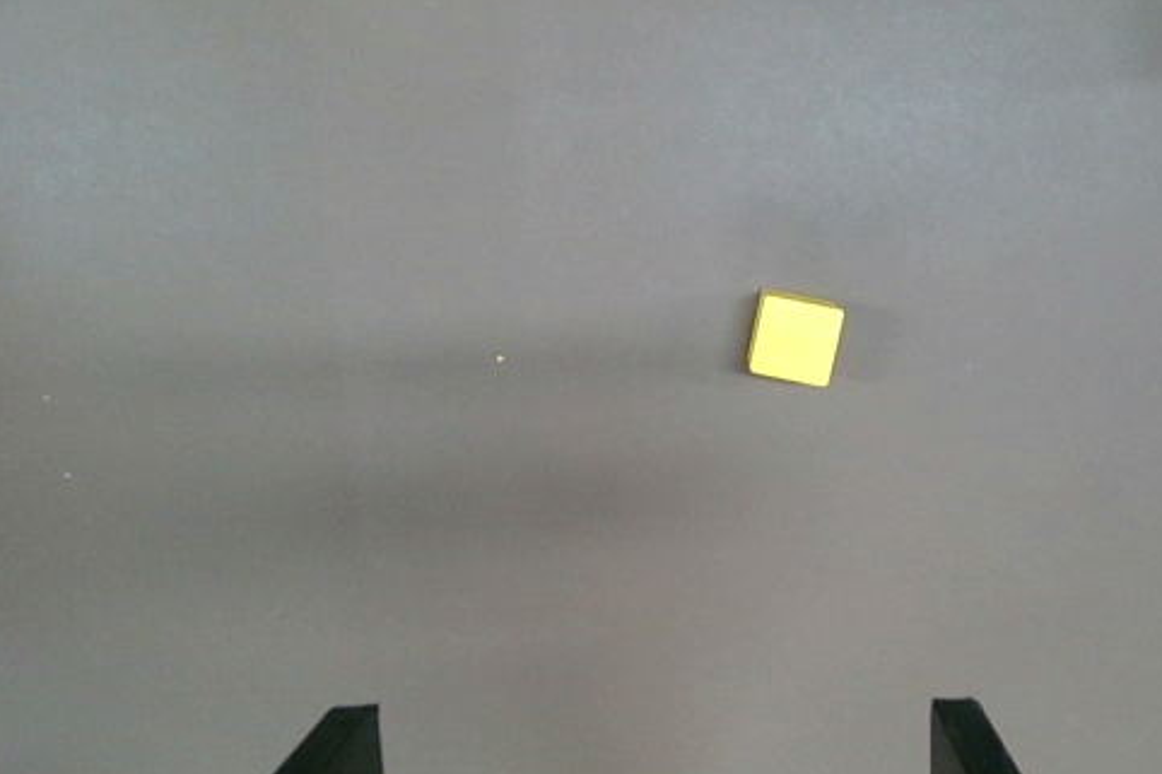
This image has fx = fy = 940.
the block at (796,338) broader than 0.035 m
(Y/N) Y
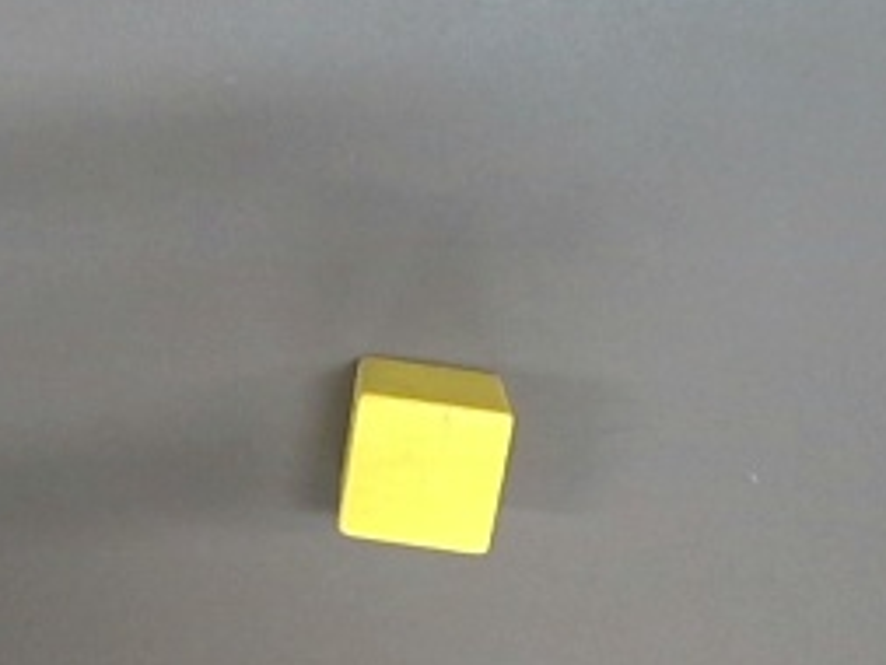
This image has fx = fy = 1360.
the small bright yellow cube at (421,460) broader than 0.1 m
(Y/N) N
